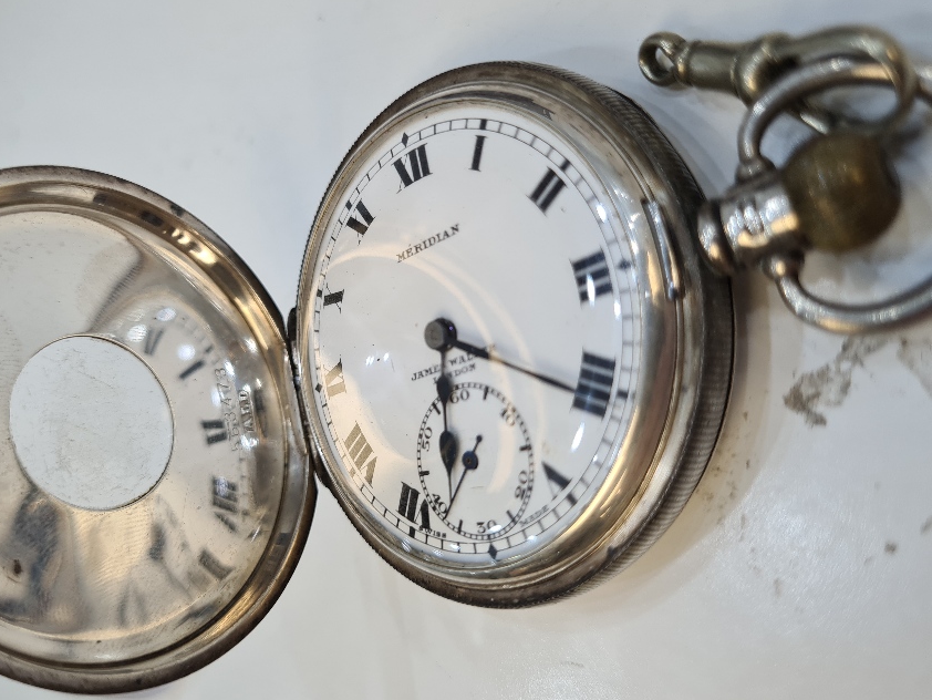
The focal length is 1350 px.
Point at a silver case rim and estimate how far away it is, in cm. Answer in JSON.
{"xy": [692, 332], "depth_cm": 11.6}
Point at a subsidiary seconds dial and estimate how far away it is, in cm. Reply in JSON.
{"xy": [474, 461], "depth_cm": 12.7}
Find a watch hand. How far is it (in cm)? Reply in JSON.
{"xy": [443, 394], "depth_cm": 13.0}
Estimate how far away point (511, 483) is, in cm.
12.3
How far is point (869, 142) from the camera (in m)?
0.106
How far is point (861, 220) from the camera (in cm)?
10.7
